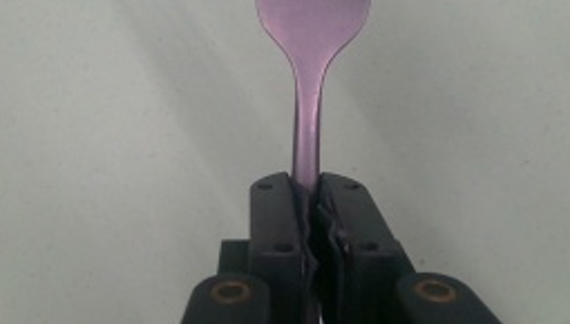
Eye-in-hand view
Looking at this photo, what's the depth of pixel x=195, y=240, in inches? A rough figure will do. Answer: 6 in
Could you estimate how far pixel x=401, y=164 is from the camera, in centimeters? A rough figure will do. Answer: 16 cm
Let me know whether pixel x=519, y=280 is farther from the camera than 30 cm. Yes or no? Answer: no
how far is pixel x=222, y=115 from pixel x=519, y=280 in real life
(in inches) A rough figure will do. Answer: 4 in
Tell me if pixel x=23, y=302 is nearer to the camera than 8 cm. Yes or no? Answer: no
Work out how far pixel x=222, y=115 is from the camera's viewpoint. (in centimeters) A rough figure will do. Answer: 17 cm
